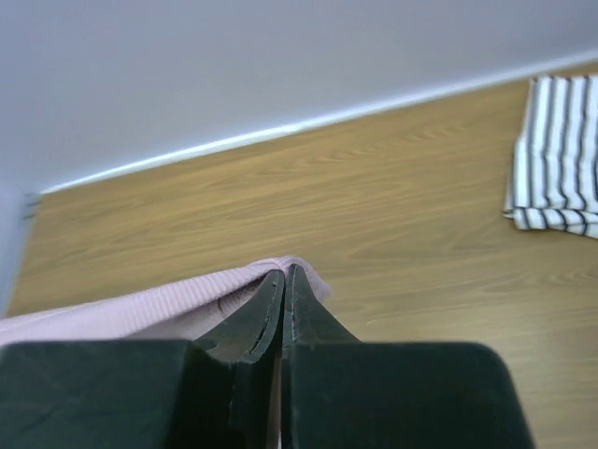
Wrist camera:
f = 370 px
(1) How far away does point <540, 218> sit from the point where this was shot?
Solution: Close to 43.1cm.
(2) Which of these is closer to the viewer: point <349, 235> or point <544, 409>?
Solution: Point <544, 409>, it seems.
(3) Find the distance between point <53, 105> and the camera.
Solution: I'd say 57.0cm.
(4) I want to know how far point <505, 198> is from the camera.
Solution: Roughly 47.2cm.
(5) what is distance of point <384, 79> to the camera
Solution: Maybe 56.0cm.
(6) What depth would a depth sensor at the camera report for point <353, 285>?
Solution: I'd estimate 48.9cm.
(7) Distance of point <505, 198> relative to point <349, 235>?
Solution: approx 20.6cm
